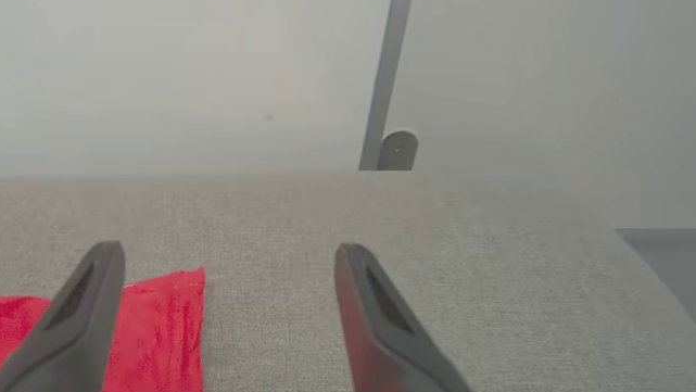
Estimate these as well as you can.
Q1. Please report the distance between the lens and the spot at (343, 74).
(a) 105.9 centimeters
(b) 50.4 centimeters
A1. (b) 50.4 centimeters

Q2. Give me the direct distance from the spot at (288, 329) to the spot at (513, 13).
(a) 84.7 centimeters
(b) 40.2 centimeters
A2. (b) 40.2 centimeters

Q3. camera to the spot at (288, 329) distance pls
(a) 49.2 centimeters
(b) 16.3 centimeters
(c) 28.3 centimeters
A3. (c) 28.3 centimeters

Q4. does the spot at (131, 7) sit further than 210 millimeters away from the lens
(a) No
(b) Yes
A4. (b) Yes

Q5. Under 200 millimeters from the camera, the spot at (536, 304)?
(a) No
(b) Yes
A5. (a) No

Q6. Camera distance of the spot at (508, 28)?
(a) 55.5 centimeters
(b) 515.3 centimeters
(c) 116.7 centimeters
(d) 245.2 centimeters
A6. (a) 55.5 centimeters

